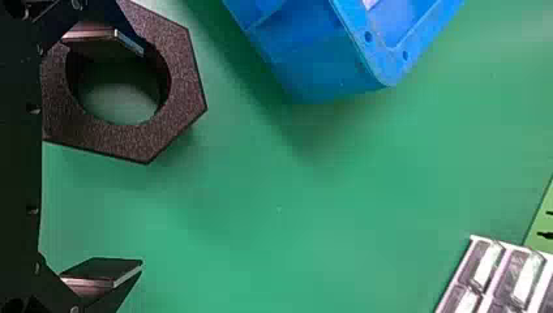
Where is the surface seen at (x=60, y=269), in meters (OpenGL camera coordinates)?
(-0.143, -0.073, -0.183)

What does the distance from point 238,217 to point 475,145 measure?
39.2cm

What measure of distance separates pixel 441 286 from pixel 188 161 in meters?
0.389

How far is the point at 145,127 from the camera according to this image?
0.159 m

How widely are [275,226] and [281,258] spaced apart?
3.2cm

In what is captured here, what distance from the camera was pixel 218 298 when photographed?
0.777 ft

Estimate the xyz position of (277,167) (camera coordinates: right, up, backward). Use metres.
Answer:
(-0.001, -0.008, -0.262)

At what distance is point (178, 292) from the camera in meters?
0.220

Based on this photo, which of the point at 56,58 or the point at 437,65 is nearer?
the point at 56,58

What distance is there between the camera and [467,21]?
0.411 m

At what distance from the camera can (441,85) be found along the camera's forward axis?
1.259ft

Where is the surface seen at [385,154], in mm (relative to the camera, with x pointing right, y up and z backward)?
(127, 5, -333)

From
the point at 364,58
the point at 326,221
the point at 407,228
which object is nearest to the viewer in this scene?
the point at 364,58

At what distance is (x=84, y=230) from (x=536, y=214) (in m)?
0.716

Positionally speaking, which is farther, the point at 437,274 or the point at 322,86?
the point at 437,274

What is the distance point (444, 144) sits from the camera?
390 millimetres

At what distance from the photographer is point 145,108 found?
0.674ft

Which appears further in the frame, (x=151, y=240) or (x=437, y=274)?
(x=437, y=274)

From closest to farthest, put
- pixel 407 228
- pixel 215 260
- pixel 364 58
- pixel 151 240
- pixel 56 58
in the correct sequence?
1. pixel 56 58
2. pixel 364 58
3. pixel 151 240
4. pixel 215 260
5. pixel 407 228

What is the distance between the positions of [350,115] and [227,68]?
5.59 inches

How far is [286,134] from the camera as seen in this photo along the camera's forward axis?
26.6 cm

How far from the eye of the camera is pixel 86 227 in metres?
0.190

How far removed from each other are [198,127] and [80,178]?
0.088 metres
